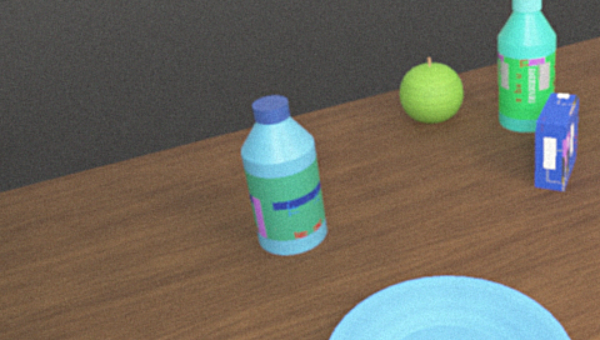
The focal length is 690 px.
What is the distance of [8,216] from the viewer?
0.75 meters

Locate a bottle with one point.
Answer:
[525, 64]

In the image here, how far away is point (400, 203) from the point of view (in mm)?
666

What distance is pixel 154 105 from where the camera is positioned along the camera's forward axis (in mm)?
2698

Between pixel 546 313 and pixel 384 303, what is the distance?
11.8 centimetres

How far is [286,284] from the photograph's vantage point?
1.927ft

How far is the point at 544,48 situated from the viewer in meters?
0.70

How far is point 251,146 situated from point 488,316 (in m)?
0.23

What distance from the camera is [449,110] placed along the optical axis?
2.516 ft

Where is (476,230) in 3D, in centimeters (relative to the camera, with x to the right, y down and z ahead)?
(15.8, 5.4, 61.0)

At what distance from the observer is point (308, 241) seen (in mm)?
620

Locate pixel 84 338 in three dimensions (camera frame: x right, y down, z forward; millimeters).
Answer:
(-168, 131, 570)

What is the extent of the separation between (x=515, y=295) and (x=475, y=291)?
0.03 meters

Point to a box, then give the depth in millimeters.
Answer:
(556,141), 618 millimeters

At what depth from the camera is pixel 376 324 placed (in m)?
0.51

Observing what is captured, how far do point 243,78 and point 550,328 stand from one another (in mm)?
2433
